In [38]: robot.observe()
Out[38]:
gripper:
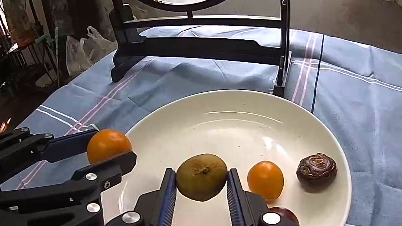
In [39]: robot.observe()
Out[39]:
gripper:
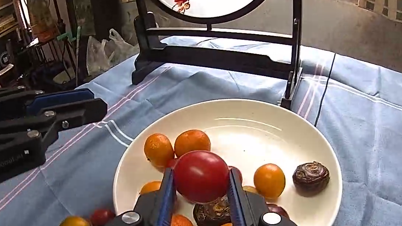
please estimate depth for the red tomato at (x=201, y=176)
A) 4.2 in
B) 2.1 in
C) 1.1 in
A) 4.2 in

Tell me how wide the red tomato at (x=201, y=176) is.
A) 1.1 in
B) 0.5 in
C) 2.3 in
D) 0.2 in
A) 1.1 in

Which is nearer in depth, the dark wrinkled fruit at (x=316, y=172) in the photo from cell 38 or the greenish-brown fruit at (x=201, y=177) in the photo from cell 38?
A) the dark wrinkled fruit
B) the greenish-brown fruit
B) the greenish-brown fruit

